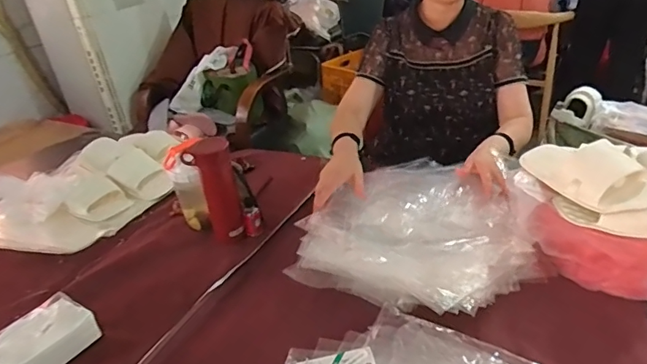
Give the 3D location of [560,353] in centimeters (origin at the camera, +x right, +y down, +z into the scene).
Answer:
(35.2, 25.3, 66.3)

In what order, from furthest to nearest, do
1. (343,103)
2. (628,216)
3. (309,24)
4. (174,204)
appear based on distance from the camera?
(309,24), (343,103), (174,204), (628,216)

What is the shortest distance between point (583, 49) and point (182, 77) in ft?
6.138

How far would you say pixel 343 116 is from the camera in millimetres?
1180

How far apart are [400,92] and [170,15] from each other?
156.4 cm

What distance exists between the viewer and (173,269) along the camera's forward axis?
0.882 meters

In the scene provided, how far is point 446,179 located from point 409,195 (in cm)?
8.9

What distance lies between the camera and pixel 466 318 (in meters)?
0.704

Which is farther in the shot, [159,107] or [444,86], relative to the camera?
[159,107]

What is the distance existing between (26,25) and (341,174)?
1614 millimetres

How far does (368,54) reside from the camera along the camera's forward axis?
3.968 feet

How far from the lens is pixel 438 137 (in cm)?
117.7

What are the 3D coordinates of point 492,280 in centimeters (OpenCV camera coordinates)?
(27.1, 15.7, 72.4)

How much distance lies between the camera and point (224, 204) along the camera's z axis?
92.1cm

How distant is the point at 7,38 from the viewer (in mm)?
1915

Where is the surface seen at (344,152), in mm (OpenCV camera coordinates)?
(46, -63, 1001)

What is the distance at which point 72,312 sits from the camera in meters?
0.728

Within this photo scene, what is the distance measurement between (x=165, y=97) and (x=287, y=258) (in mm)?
1343

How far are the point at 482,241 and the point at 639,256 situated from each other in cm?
23.6

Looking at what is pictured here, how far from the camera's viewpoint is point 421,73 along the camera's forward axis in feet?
3.803

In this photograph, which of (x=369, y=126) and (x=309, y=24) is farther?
(x=309, y=24)

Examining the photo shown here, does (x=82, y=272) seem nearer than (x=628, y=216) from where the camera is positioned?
No

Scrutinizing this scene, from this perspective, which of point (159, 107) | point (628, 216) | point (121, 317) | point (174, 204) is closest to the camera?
point (628, 216)
